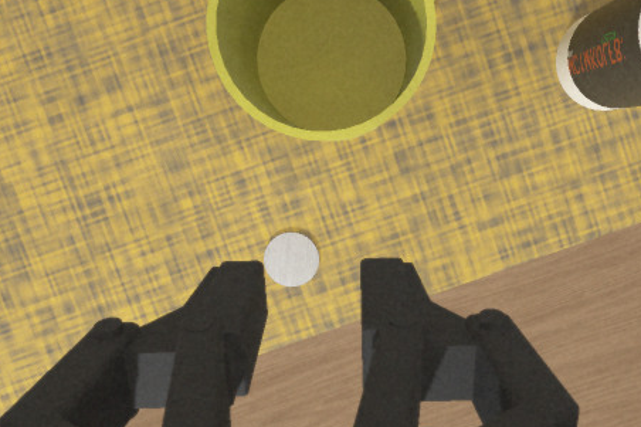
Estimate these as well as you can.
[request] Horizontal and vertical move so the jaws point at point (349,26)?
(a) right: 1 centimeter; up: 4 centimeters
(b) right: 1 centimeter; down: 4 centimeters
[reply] (a) right: 1 centimeter; up: 4 centimeters
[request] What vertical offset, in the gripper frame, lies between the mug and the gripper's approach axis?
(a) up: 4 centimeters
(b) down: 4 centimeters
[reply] (a) up: 4 centimeters
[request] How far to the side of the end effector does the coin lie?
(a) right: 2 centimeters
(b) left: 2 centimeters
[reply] (b) left: 2 centimeters
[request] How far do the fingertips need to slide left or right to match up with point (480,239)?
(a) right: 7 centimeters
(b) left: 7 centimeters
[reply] (a) right: 7 centimeters
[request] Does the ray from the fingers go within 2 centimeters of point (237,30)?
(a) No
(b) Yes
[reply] (a) No
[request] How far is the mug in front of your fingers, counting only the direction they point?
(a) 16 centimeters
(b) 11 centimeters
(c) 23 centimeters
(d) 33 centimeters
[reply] (a) 16 centimeters
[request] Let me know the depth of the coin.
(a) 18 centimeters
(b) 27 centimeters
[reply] (b) 27 centimeters
